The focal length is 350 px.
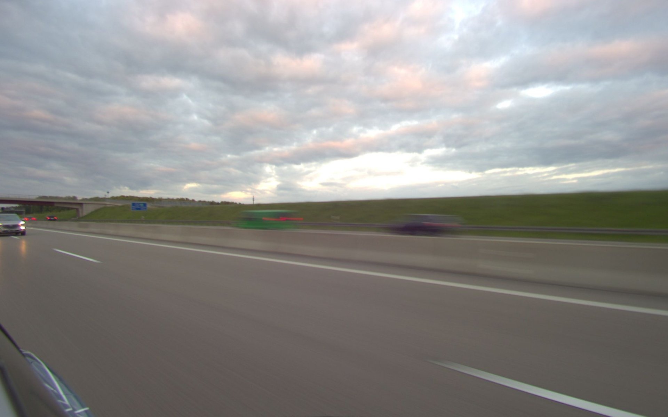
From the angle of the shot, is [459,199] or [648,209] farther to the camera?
[459,199]

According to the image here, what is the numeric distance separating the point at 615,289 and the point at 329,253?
272 inches

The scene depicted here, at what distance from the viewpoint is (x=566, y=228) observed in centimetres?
2169

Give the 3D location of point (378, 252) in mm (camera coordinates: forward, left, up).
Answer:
(9818, -1399, -1249)

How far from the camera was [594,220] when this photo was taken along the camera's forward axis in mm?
24571

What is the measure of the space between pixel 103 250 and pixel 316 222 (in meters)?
11.6

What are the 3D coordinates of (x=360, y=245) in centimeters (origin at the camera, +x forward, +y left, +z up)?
(1021, -94, -109)

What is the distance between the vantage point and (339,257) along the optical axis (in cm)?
1050

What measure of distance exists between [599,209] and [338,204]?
26.4 m

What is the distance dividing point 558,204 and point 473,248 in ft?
80.0

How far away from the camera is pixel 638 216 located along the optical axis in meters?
23.2

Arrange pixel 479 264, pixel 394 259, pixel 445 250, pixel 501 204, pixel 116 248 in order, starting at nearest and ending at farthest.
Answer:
1. pixel 479 264
2. pixel 445 250
3. pixel 394 259
4. pixel 116 248
5. pixel 501 204

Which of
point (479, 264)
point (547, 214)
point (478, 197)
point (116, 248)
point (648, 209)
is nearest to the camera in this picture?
point (479, 264)

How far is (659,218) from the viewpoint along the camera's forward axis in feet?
73.6

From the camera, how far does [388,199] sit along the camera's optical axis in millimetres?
39966

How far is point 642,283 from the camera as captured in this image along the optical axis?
19.6 ft

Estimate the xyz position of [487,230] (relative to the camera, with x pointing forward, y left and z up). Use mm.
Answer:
(19127, -8771, -1272)

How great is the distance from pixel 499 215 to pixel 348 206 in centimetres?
1799

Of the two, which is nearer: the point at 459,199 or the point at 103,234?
the point at 103,234

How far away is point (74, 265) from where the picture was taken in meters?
10.6

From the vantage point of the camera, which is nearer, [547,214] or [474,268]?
[474,268]

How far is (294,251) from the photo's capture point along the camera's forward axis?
39.4ft

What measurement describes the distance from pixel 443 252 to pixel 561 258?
2.44 meters
